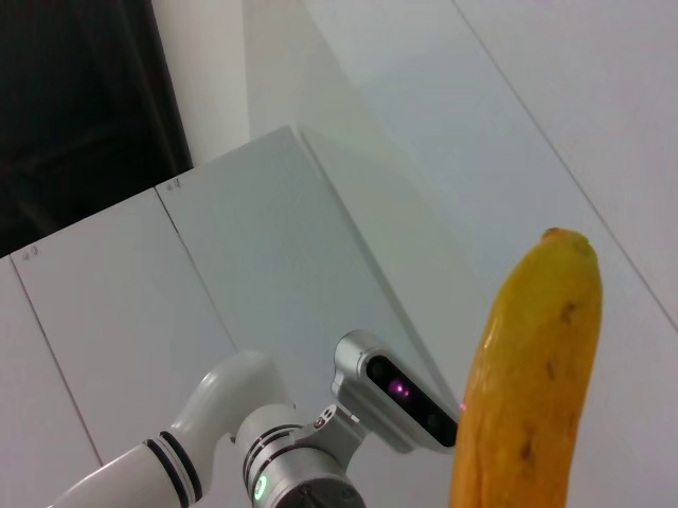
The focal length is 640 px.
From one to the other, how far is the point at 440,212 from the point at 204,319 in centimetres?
69.8

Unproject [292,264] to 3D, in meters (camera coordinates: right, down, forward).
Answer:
(-0.125, 0.017, 1.509)

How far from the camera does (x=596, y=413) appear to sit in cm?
87.7

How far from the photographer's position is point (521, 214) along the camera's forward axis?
0.821 m

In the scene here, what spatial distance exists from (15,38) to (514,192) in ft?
9.083

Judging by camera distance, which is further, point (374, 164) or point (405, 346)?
point (405, 346)

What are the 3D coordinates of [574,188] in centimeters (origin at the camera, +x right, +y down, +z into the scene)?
(24.9, -7.4, 70.4)

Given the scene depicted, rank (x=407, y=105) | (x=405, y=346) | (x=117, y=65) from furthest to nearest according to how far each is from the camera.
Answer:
(x=117, y=65), (x=405, y=346), (x=407, y=105)

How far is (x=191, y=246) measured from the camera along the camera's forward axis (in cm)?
152.5

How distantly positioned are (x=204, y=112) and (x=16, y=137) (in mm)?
1435

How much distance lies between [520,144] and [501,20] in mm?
143

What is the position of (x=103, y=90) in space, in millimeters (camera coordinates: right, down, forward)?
(-1228, -843, 3277)

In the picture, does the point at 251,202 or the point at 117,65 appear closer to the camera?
the point at 251,202

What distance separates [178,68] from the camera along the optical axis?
2.638 meters

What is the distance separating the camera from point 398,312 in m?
1.470

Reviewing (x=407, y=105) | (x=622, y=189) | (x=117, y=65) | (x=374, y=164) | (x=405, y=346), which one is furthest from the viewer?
(x=117, y=65)

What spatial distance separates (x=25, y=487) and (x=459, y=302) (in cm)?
104.1

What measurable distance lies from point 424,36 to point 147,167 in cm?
309.7

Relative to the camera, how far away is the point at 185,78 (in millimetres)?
2598

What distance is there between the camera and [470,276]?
1037mm

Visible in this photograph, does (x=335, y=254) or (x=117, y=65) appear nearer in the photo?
(x=335, y=254)

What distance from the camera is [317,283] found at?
4.918 feet

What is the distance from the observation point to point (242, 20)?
1539mm
